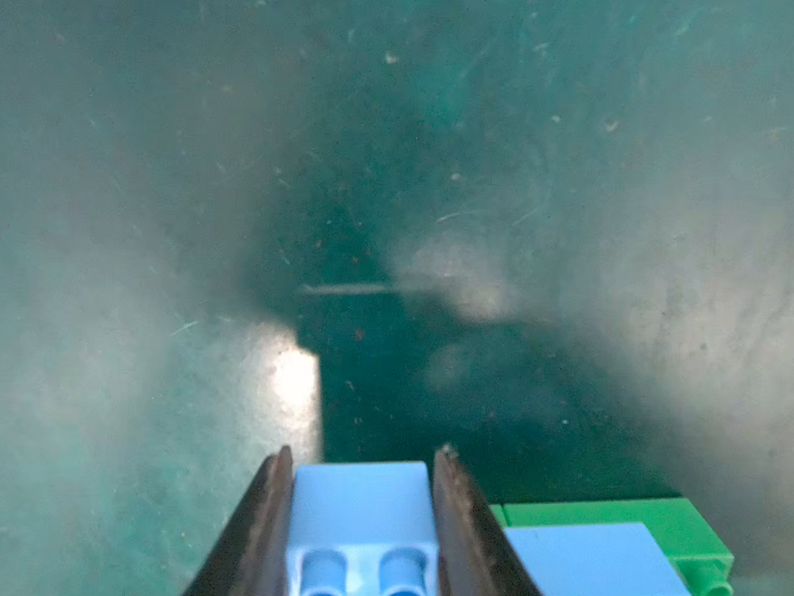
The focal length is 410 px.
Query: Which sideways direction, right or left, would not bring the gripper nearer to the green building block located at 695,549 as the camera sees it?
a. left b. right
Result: a. left
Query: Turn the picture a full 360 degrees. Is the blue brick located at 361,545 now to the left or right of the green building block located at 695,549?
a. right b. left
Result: b. left
